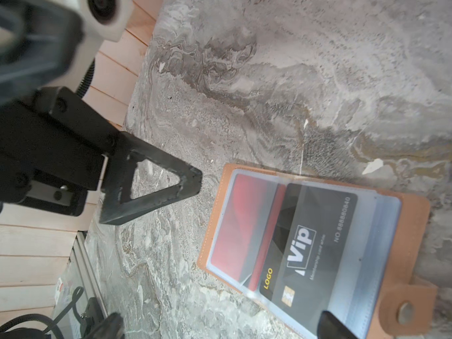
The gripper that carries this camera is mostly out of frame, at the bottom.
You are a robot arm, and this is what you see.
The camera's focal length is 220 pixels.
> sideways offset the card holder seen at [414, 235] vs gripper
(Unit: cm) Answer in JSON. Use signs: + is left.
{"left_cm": -10.7}
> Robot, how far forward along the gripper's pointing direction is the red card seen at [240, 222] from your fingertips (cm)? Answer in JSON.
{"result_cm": 11.1}
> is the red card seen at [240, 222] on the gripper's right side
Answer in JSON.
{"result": true}
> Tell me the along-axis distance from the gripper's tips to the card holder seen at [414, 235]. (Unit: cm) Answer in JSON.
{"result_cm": 4.2}
